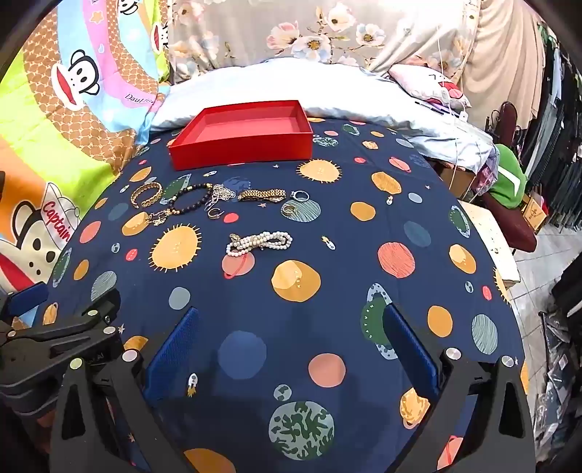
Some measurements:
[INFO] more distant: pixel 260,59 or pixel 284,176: Pixel 260,59
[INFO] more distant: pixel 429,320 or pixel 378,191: Pixel 378,191
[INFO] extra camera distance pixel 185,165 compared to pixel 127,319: 6.4 inches
